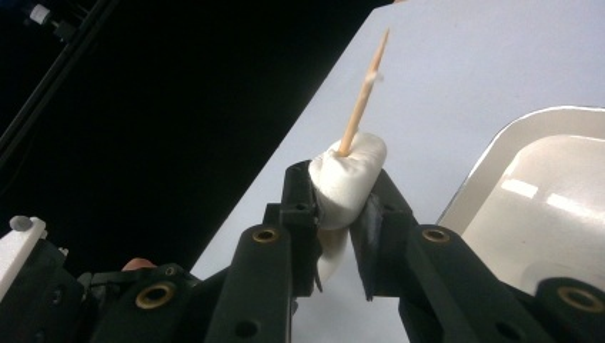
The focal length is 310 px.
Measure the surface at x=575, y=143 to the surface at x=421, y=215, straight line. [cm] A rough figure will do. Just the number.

10

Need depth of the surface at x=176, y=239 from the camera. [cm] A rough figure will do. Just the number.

102

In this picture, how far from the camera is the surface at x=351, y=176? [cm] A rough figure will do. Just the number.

9

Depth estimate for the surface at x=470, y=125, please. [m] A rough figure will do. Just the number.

0.24

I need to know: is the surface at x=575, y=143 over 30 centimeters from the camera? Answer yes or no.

no

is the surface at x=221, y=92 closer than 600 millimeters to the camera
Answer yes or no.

no

